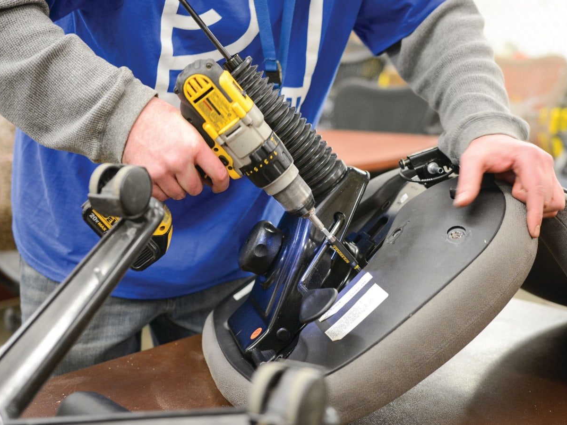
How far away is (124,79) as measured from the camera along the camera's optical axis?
584mm

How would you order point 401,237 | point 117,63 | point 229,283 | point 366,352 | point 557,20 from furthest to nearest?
point 557,20
point 229,283
point 117,63
point 401,237
point 366,352

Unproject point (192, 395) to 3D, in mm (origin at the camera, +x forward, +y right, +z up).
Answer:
(638, -106, -213)

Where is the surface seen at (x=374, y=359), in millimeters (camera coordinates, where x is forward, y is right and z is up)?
(491, 83, -133)

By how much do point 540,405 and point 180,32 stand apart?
625 mm

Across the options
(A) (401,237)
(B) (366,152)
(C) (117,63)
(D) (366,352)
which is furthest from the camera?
(B) (366,152)

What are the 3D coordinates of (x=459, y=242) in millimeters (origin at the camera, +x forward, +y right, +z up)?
(539, 177, -30)

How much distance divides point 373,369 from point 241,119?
289 millimetres

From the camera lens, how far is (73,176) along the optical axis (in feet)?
2.65

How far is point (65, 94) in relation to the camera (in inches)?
22.8

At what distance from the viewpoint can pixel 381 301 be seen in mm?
533

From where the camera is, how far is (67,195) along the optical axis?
822 mm

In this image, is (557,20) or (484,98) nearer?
(484,98)

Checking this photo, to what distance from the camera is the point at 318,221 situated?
2.05 ft

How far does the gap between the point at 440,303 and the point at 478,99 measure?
32 cm

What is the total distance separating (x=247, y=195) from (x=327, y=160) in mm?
211

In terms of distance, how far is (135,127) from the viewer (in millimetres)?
570

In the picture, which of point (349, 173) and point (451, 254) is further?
point (349, 173)

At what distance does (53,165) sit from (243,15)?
0.35m

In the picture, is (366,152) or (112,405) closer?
(112,405)

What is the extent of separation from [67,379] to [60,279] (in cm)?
20

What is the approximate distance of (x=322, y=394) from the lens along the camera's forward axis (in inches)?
11.9

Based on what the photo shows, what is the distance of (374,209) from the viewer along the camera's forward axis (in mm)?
743
